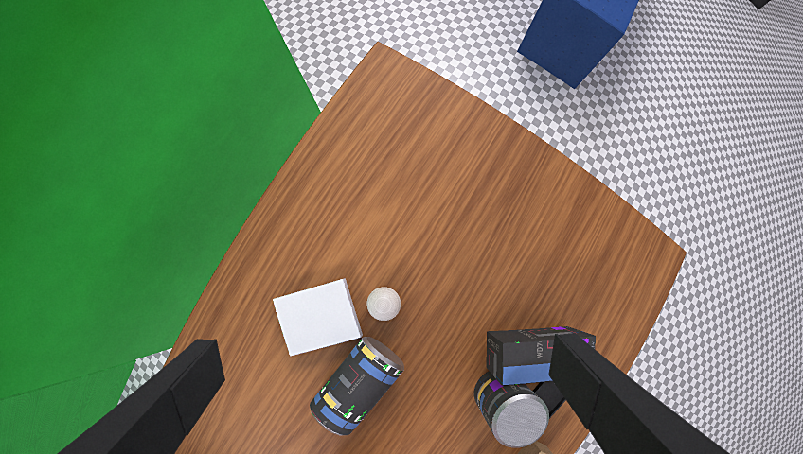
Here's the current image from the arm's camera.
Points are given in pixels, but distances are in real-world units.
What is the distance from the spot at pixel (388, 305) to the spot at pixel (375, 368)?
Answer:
~0.077 m
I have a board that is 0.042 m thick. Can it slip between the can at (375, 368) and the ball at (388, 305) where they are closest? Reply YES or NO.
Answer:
NO
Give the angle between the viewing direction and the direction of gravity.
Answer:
~6 degrees
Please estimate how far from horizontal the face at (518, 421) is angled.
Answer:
~0 degrees
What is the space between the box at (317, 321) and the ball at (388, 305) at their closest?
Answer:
~0.019 m
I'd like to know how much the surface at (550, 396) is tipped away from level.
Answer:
~0 degrees
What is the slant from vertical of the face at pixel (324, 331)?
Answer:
~90 degrees
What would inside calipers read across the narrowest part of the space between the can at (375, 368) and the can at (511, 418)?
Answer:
~0.101 m
